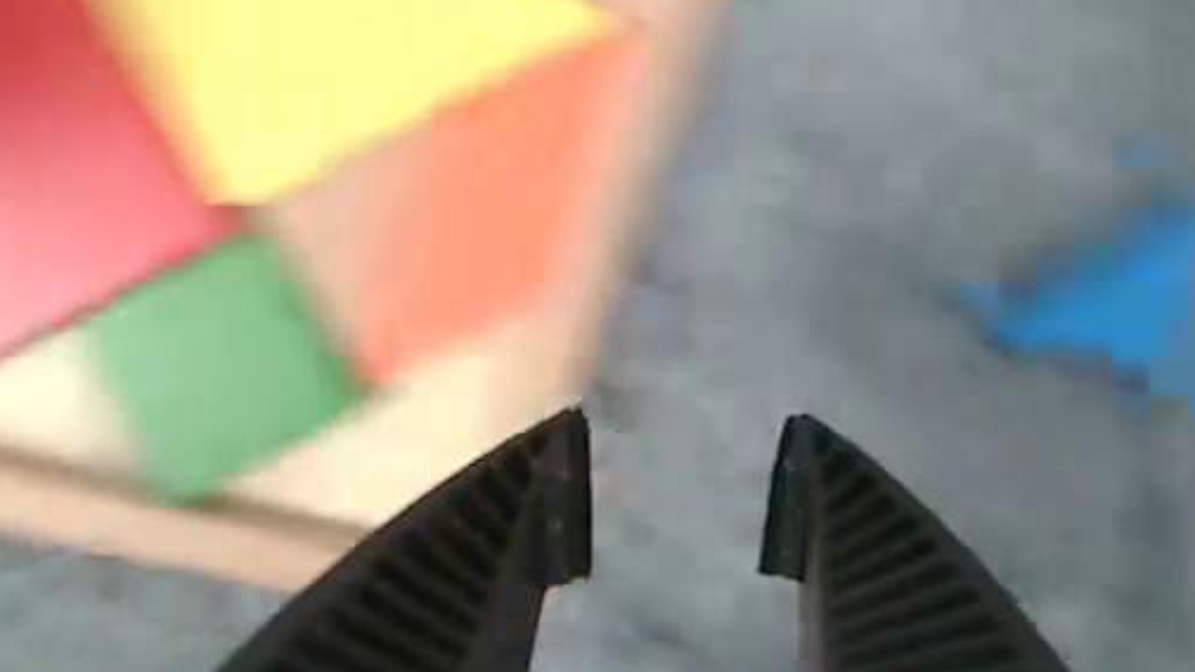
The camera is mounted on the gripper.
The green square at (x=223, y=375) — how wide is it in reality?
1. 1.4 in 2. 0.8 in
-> 1. 1.4 in
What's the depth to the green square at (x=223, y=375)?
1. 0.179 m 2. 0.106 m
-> 1. 0.179 m
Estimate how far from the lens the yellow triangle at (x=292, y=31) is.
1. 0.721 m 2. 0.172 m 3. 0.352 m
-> 2. 0.172 m
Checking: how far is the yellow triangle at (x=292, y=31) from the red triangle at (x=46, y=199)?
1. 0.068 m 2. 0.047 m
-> 2. 0.047 m
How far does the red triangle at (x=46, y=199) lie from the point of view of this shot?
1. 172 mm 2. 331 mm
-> 1. 172 mm
